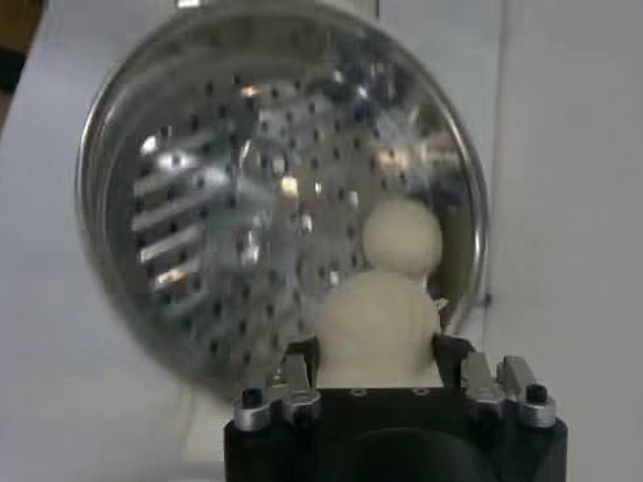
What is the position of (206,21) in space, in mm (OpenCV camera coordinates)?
(-76, -146, 299)

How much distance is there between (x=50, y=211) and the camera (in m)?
0.450

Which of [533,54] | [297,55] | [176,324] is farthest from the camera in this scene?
[533,54]

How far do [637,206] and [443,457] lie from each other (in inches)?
16.19

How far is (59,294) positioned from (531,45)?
2.225 ft

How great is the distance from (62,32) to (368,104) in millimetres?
340

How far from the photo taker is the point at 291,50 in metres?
0.381

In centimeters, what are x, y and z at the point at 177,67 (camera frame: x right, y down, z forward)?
(-10.8, -13.1, 34.0)

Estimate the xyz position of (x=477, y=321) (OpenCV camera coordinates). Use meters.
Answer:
(0.218, 0.112, 0.586)

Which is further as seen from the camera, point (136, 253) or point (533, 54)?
point (533, 54)

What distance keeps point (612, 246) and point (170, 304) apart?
1.386ft

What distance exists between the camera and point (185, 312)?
1.057ft

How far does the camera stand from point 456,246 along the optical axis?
0.346 meters

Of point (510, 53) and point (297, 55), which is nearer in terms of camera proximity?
point (297, 55)

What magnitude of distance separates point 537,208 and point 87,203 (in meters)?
0.492

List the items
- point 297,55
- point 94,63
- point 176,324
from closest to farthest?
1. point 176,324
2. point 297,55
3. point 94,63

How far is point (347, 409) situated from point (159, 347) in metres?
0.174

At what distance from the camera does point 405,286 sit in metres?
0.227

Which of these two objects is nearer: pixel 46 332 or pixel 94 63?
pixel 46 332

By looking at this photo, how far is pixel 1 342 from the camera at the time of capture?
418 mm

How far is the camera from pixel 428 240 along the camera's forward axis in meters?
0.346

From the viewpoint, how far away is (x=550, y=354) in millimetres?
467

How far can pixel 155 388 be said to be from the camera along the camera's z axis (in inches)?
17.63
